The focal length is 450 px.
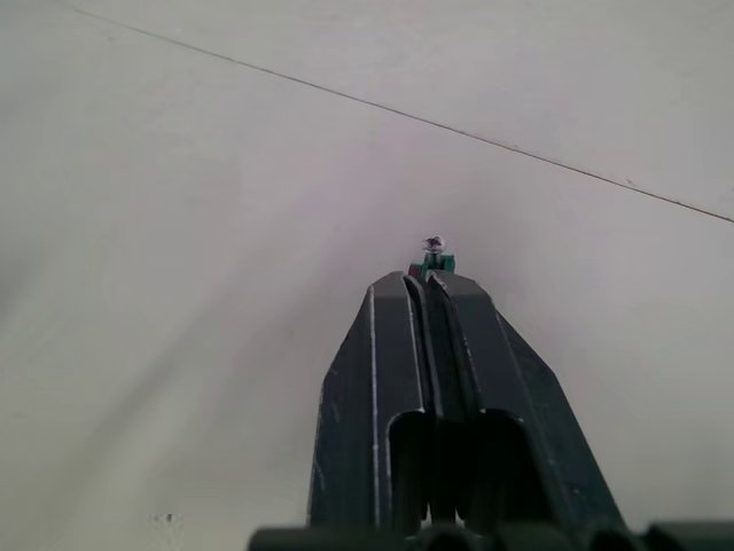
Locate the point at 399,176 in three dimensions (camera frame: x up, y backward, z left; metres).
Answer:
(0.037, -0.174, -0.013)

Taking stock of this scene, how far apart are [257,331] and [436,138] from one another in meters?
0.111

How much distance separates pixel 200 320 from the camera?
0.135 metres

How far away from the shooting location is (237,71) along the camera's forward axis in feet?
0.749

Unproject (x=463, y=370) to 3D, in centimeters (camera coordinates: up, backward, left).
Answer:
(-1.4, -6.3, -1.4)

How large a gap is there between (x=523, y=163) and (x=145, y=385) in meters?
0.157

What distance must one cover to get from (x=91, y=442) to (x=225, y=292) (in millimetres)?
54

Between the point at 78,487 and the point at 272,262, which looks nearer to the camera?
the point at 78,487

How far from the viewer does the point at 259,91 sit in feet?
0.709

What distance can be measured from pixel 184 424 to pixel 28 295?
0.075 metres

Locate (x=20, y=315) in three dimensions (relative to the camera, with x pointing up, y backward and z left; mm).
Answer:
(-14, -138, 109)

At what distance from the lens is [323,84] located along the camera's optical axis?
21.6cm

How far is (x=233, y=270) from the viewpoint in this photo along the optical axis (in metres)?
0.146

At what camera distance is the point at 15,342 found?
0.133m

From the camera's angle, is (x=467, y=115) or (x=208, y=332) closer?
(x=208, y=332)

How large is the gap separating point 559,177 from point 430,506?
14.7 centimetres

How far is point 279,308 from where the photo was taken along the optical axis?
0.448ft

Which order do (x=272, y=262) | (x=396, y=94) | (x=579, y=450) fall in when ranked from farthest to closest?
(x=396, y=94) > (x=272, y=262) > (x=579, y=450)

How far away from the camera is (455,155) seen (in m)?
0.182

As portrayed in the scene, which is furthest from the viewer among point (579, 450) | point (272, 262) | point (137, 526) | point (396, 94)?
point (396, 94)

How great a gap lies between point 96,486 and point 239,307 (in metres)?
0.058

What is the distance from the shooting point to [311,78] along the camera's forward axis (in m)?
0.220

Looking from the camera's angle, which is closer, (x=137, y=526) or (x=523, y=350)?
(x=523, y=350)
